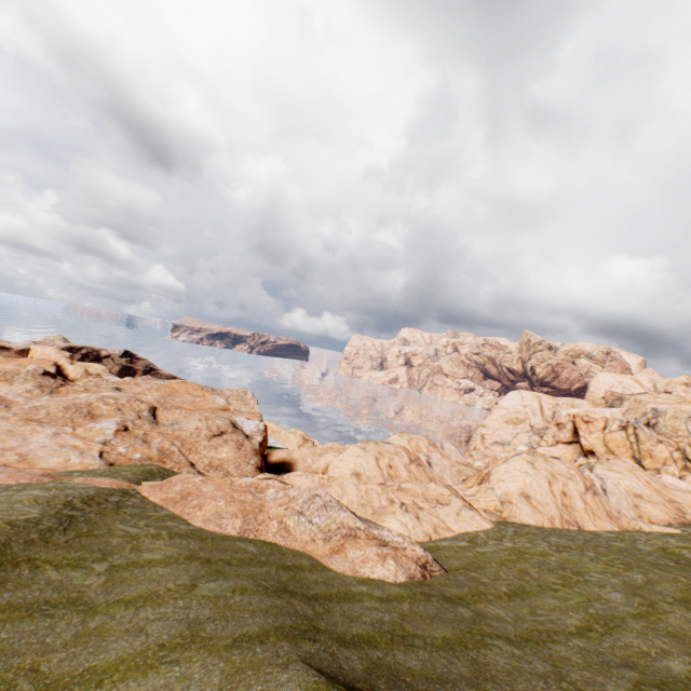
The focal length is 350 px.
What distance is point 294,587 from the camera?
40.0 ft

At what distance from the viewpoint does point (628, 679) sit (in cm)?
941

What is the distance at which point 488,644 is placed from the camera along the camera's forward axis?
1037 centimetres

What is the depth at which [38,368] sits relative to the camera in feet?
148

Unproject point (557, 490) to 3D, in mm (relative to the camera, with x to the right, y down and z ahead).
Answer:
(18796, 12866, 30609)

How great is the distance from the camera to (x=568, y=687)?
859 cm

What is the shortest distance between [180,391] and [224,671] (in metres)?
50.0

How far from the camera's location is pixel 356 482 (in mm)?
27172

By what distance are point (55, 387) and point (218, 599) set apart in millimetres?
49141

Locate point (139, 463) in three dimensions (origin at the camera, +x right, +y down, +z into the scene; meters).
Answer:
(-17.38, 9.99, 29.19)

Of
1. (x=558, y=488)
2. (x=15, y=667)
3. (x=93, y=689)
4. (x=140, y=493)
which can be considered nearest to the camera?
(x=93, y=689)

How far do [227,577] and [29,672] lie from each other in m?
5.53

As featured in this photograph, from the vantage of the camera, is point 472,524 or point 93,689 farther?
point 472,524

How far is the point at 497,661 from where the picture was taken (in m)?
9.34

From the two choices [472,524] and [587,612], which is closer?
[587,612]

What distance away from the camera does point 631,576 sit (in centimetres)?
1673

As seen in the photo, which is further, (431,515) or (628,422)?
(628,422)

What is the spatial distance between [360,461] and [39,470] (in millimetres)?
24498

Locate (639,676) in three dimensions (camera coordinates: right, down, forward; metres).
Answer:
(8.22, 9.25, 9.66)

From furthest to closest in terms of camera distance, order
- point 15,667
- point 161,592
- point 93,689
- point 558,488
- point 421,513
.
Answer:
point 558,488 > point 421,513 > point 161,592 > point 15,667 > point 93,689

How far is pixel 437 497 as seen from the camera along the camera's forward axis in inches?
1048

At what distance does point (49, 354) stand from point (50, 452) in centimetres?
5714

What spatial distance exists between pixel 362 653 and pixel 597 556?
18.3m
